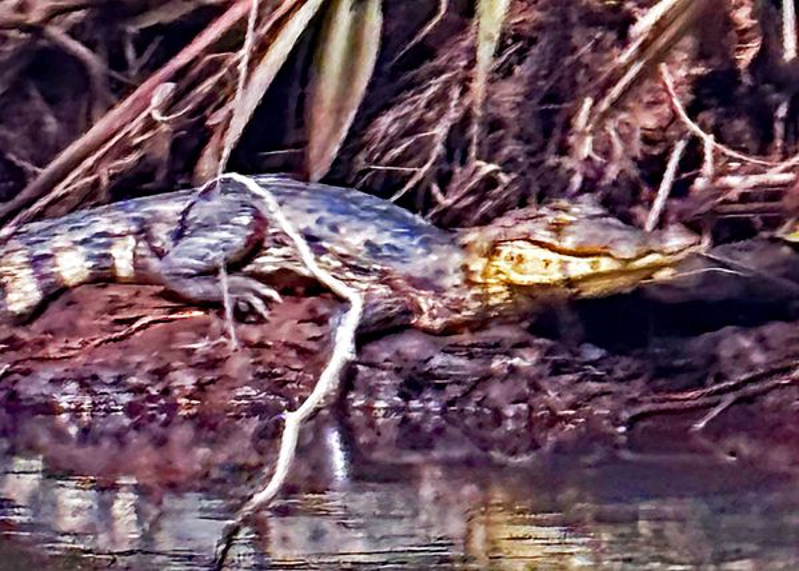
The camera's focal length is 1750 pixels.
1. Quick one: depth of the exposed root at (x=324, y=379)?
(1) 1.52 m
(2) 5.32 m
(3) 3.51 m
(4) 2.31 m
1
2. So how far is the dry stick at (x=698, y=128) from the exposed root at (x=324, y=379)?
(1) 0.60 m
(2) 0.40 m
2
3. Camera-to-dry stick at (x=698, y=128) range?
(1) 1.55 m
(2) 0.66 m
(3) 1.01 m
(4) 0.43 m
1
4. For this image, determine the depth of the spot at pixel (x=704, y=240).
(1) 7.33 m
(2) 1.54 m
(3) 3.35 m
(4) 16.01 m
2
